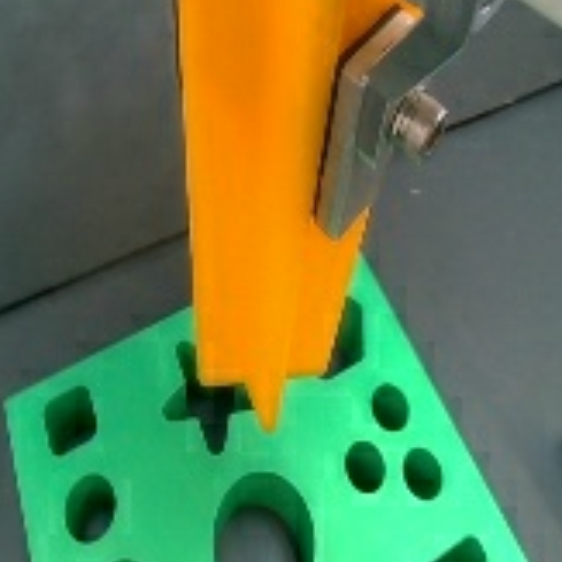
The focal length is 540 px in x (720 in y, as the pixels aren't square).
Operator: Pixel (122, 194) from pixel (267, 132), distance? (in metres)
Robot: 0.270
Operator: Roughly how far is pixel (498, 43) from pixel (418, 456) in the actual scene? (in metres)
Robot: 0.311
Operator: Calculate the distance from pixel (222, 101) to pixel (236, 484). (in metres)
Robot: 0.195
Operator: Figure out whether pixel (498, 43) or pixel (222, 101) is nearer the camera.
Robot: pixel (222, 101)
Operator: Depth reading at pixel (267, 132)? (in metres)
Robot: 0.142
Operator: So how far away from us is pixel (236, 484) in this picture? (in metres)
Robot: 0.297
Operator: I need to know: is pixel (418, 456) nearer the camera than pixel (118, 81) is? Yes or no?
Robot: yes
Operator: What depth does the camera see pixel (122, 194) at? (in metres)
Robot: 0.386
